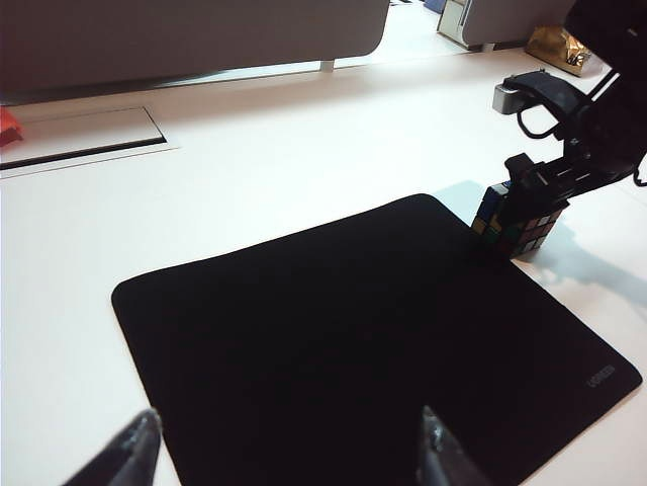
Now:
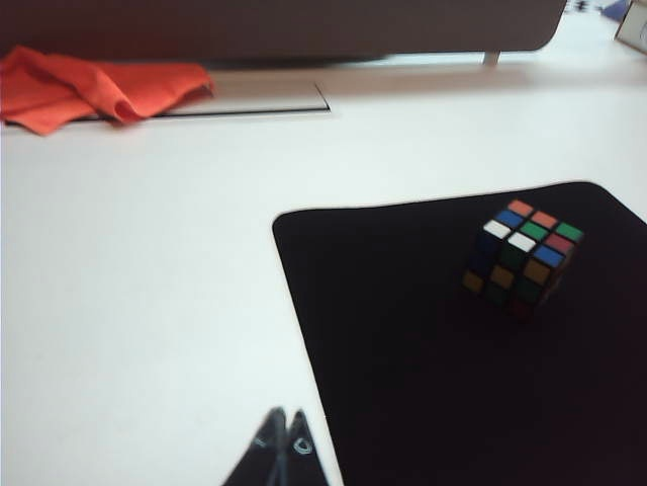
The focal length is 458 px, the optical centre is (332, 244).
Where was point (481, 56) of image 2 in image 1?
[317, 63]
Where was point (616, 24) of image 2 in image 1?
[436, 16]
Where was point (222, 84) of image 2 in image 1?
[36, 122]
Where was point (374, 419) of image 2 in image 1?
out of view
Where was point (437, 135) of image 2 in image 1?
[281, 158]
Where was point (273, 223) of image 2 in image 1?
[112, 293]
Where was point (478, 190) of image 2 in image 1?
[325, 217]
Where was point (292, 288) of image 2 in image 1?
[141, 372]
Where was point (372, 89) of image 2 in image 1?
[210, 110]
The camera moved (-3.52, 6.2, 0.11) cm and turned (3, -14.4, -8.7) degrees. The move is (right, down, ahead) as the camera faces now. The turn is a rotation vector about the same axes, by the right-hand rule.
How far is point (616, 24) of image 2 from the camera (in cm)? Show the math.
In image 1: (436, 16)
Lens distortion: small
With the camera's turn undone = (436, 16) rotated by (-3, 14.4, 8.7) degrees = (598, 52)
Parallax in y = 52 - 24 = 28 px
Pixels from centre = 52 - 244 = -192 px
Depth = (focal length · move down - pixels from centre · move ahead) / parallax = (458 · 6.2 - (-192) · 0.11) / 28 = (2839.6 - (-21.12)) / 28 = 2860.72 / 28 = 102.2 cm
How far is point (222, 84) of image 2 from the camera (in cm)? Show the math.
In image 1: (36, 122)
Lens distortion: small
With the camera's turn undone = (36, 122) rotated by (-3, 14.4, 8.7) degrees = (198, 129)
Parallax in y = 129 - 84 = 45 px
Pixels from centre = 129 - 244 = -115 px
Depth = (focal length · move down - pixels from centre · move ahead) / parallax = (458 · 6.2 - (-115) · 0.11) / 45 = (2839.6 - (-12.65)) / 45 = 2852.25 / 45 = 63.4 cm
